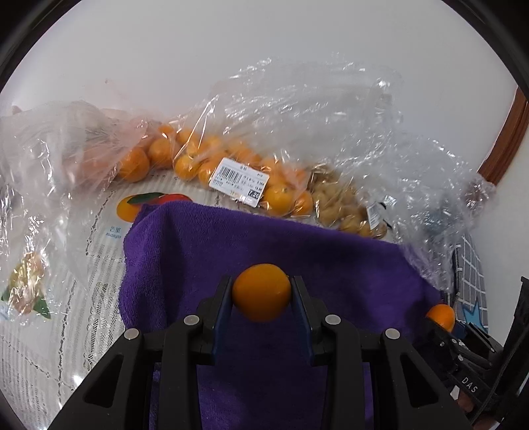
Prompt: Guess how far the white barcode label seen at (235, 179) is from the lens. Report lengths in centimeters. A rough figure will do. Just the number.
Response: 21

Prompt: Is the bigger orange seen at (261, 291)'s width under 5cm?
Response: Yes.

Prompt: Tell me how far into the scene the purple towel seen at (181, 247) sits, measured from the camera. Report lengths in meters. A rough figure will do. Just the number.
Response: 0.15

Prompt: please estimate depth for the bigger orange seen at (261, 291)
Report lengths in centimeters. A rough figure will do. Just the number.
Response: 10

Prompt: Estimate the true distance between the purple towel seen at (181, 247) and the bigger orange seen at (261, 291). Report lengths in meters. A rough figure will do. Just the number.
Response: 0.08

